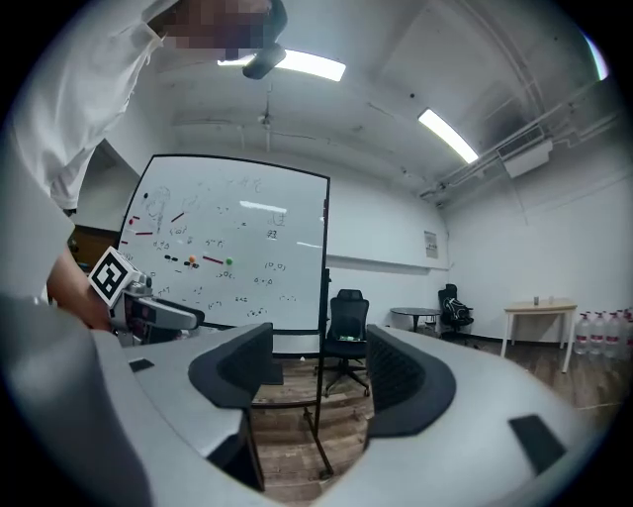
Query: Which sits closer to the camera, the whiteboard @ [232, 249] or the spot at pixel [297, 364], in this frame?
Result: The whiteboard @ [232, 249].
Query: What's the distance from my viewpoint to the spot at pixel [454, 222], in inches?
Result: 111.1 in.
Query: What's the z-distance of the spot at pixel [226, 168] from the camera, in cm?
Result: 71.9 cm.
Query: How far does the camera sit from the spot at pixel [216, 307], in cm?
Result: 60.3 cm.
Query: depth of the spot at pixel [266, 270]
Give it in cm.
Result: 70.5 cm.
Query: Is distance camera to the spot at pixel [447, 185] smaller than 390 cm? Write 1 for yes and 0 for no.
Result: 1
